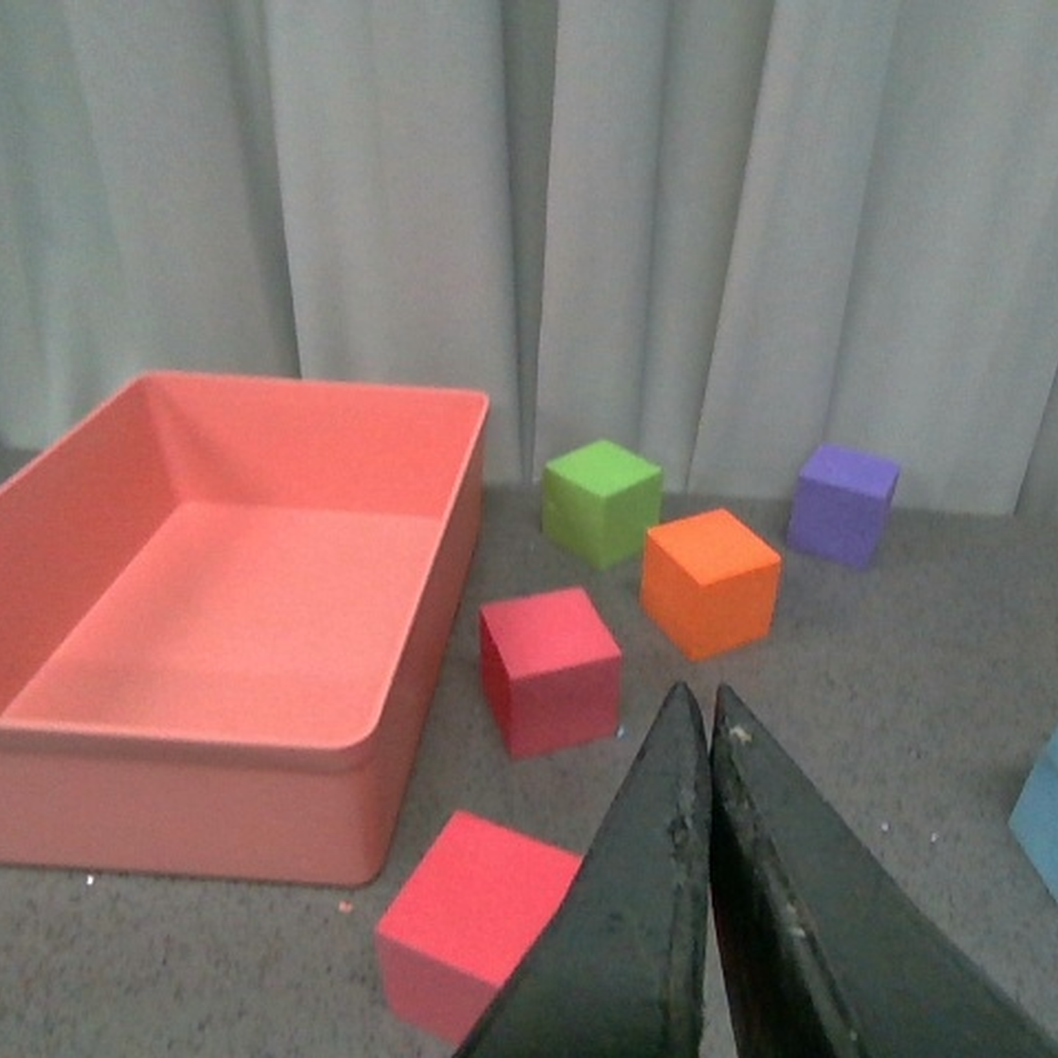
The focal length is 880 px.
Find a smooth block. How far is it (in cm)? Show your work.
Position in the image: (549, 655)
Edges: (537, 596), (567, 745)
Span in pixels = √((567 - 537)² + (745 - 596)²) = 152 px
Actual span ≈ 8.1 cm
Distance = focal length · actual span / span in pixels = 880 · 8.1 / 152 = 46.9 cm
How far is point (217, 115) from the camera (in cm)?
58.5
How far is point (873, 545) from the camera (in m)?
0.624
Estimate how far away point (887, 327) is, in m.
0.641
